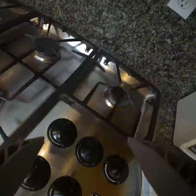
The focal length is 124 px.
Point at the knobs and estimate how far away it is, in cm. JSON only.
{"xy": [89, 151], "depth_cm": 26.9}
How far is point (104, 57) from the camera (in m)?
0.42
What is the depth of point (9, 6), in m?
0.41
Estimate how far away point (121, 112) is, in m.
0.35
